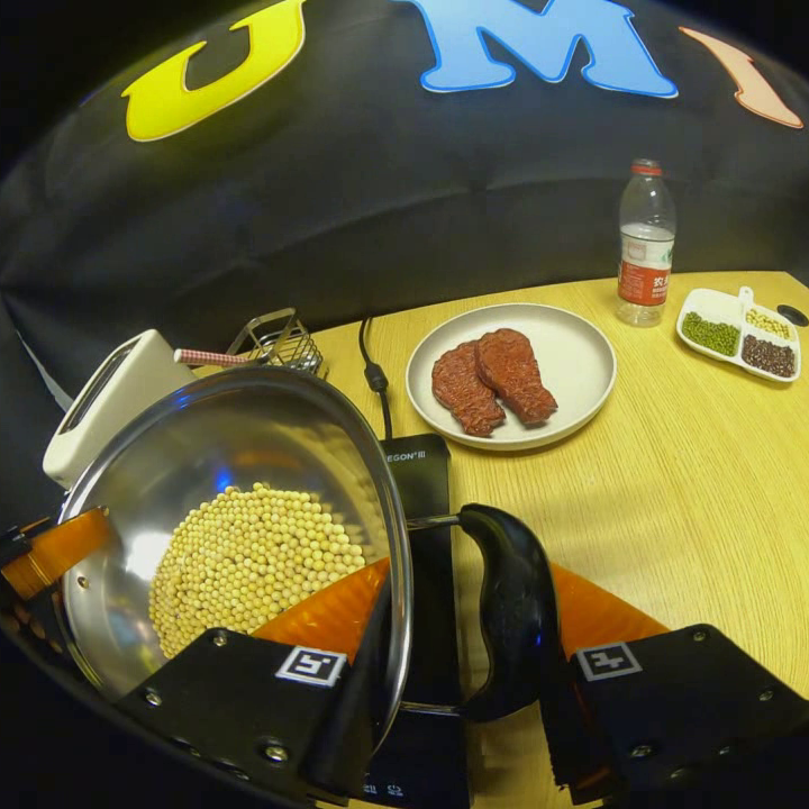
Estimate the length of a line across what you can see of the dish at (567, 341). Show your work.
Real size ≈ 20.7 cm
Edge pixels: (406, 377), (615, 377)
Size in pixels = 615 - 406 = 209 px
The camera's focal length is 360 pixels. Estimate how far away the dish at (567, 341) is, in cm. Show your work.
Distance from the camera = focal length × real size / size in pixels = 360 × 20.7 / 209 = 35.7 cm
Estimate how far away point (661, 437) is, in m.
0.281
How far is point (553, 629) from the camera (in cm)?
7.7
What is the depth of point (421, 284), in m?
0.479
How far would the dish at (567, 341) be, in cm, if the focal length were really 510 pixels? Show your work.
Distance from the camera = focal length × real size / size in pixels = 510 × 20.7 / 209 = 50.5 cm
